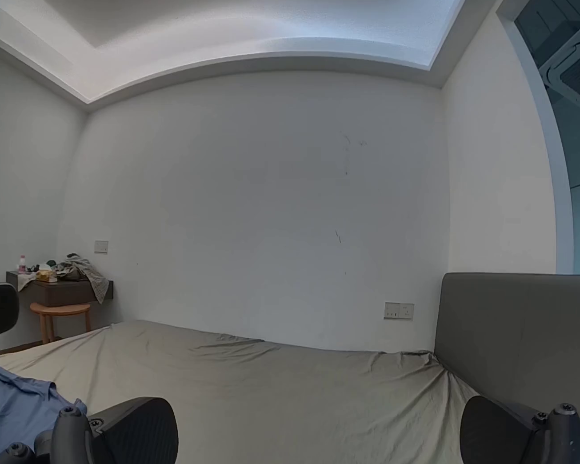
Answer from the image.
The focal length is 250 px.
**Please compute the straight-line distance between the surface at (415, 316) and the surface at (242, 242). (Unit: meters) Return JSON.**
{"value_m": 1.13}

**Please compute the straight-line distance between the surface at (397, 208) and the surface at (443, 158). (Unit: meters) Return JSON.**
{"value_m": 0.51}

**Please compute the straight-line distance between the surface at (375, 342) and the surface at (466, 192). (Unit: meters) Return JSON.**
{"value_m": 1.02}

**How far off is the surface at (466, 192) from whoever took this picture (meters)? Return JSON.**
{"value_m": 1.18}

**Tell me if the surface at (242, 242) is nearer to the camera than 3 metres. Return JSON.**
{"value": true}

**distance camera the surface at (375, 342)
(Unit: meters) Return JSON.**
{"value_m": 1.31}

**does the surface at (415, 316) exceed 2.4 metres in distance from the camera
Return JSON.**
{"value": false}

